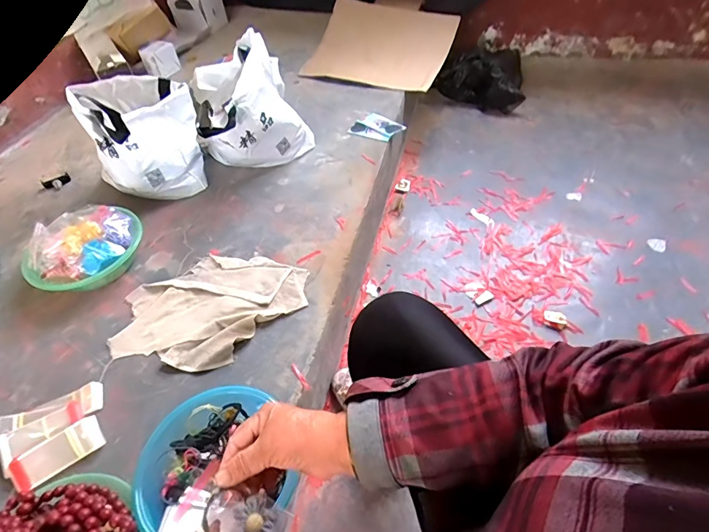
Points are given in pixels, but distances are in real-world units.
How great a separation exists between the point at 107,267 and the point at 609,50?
2.177 metres

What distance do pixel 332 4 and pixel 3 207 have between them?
156.3cm

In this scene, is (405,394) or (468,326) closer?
(405,394)

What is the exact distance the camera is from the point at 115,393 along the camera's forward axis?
73.3 centimetres

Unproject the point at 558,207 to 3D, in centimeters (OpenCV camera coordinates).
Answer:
(63.7, -18.1, 127.4)

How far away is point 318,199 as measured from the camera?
1052mm

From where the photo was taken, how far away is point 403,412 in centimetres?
36.1

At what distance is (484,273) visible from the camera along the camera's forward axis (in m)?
1.099

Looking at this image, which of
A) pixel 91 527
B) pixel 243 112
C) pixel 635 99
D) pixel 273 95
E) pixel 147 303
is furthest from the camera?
pixel 635 99

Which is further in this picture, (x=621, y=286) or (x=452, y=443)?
(x=621, y=286)

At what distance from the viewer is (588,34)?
181.1cm

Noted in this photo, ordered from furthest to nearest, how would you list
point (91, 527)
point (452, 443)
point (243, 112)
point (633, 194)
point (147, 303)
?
1. point (633, 194)
2. point (243, 112)
3. point (147, 303)
4. point (91, 527)
5. point (452, 443)

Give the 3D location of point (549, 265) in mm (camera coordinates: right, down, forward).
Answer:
(527, -1, 1106)

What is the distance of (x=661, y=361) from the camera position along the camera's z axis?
0.836 ft

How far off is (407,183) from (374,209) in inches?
12.38

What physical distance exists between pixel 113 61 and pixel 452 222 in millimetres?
1337

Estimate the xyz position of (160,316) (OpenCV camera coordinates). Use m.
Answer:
(-0.398, 0.104, 0.839)

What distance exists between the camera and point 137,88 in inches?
44.10

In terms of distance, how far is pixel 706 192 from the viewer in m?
1.260

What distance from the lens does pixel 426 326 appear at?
46.5 centimetres

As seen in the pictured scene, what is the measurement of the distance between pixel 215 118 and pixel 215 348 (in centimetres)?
53.8

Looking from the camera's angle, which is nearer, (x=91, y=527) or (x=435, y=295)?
(x=91, y=527)

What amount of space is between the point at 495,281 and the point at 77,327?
975mm
